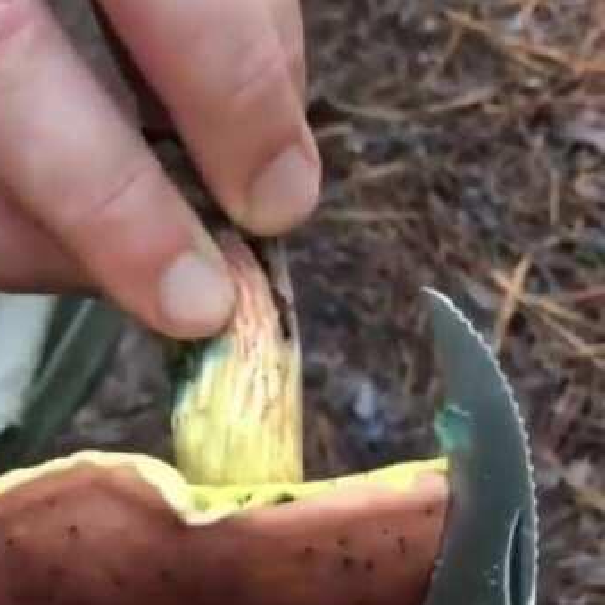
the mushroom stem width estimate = 2 cm
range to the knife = 39 cm
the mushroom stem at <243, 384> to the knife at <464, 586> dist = 5 cm
